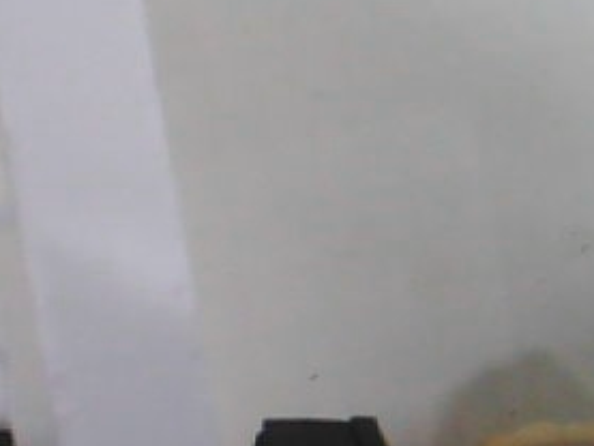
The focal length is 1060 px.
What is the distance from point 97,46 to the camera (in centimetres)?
8.7

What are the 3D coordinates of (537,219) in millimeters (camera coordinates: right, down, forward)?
(84, -1, 395)

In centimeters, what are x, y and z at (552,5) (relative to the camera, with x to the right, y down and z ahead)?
(9.0, -7.8, 39.7)

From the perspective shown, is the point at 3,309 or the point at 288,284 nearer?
the point at 3,309

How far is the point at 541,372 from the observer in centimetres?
39.2

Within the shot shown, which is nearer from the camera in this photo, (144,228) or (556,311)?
(144,228)

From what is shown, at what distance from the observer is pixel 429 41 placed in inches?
14.87

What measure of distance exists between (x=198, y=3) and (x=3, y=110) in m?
0.267

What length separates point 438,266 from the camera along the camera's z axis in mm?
378

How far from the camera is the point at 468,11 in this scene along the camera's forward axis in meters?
0.383

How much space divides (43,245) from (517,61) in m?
0.329

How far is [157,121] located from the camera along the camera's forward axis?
87mm

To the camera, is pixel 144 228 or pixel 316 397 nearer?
pixel 144 228

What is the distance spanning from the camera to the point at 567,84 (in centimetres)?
40.0

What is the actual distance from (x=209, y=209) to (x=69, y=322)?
0.263m

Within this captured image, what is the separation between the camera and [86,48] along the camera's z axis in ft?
0.283

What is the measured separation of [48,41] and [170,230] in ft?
0.061

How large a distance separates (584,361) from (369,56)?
13.5cm

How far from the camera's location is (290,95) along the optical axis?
0.357 meters

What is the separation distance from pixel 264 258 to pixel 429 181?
67 millimetres

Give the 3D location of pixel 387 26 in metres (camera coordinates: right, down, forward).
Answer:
(0.030, -0.067, 0.371)
